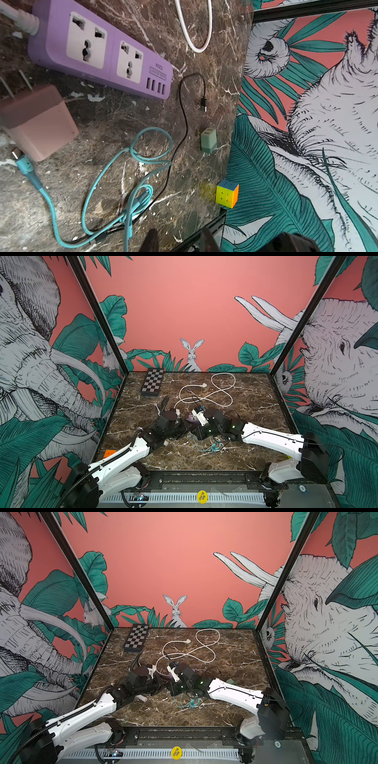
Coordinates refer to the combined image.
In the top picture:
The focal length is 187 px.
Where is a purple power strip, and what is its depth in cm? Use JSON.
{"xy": [100, 47], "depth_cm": 17.1}
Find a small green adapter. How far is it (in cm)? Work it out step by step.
Pixel: (208, 140)
Edges: (208, 128), (208, 153)
Apparent size = 153 - 128 = 25 px
Real size ≈ 5.8 cm
Distance from the camera = focal length · real size / apparent size = 187 · 5.8 / 25 = 43.4 cm
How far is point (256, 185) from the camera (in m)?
0.687
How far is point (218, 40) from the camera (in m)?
0.462
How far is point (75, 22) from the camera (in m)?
0.157
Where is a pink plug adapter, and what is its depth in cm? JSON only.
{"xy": [37, 120], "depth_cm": 14.1}
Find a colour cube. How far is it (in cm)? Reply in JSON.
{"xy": [226, 193], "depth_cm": 58.1}
